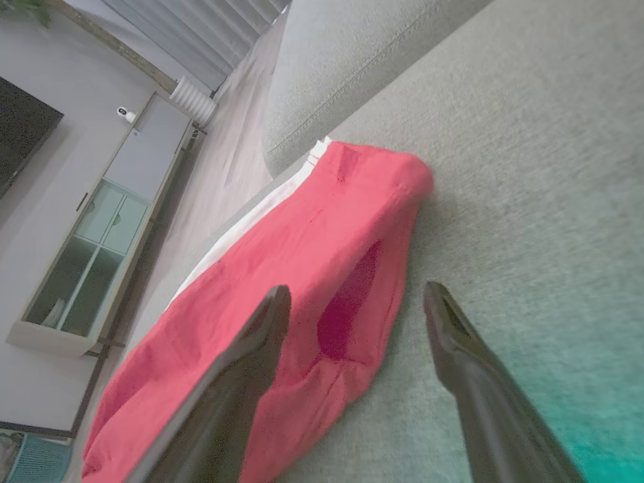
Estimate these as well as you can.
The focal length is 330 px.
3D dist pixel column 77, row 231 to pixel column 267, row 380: 7.7 feet
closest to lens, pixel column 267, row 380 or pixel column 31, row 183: pixel column 267, row 380
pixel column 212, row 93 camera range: 12.8 feet
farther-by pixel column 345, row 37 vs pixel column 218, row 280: 0.7 feet
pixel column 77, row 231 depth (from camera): 6.5 feet
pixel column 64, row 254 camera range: 6.5 feet
